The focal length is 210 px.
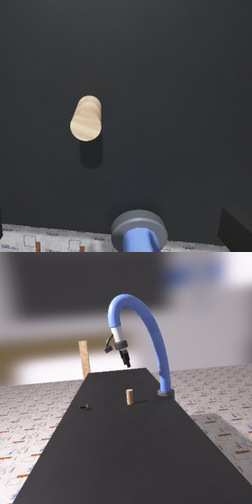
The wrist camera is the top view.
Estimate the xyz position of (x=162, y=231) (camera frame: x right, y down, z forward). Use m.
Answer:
(0.054, 0.165, 0.330)

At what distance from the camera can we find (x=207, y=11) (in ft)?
0.807

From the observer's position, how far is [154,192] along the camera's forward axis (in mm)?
326

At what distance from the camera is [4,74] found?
0.240m

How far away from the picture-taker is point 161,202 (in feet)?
1.099

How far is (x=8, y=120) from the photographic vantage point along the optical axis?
0.260 meters

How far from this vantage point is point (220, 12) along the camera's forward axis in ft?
0.814

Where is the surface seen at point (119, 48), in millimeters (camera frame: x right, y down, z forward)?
(-9, -88, 247)

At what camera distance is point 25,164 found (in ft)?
0.937

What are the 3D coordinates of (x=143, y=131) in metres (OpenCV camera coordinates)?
(0.021, 0.009, 0.288)

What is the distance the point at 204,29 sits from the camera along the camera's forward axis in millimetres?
252

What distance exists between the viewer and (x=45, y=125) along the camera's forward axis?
26.8 centimetres
